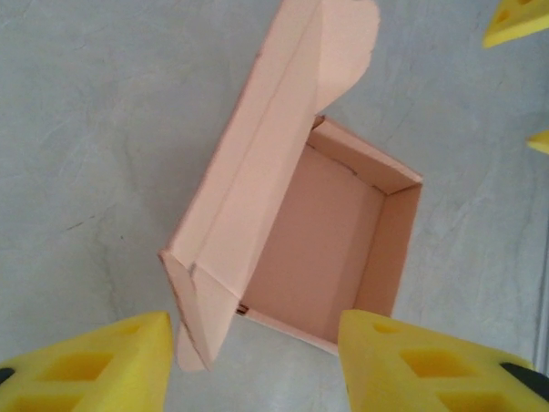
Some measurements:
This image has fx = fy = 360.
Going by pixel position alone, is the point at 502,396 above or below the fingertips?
Below
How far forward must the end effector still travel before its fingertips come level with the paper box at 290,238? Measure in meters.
About 0.168m
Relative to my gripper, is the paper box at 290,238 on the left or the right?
Right
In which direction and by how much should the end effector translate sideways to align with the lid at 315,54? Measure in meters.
Right 0.034m
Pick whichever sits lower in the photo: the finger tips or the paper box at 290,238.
The finger tips
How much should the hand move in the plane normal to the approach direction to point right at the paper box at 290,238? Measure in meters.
Right 0.029m, down 0.081m
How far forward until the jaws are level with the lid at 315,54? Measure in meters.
About 0.138m
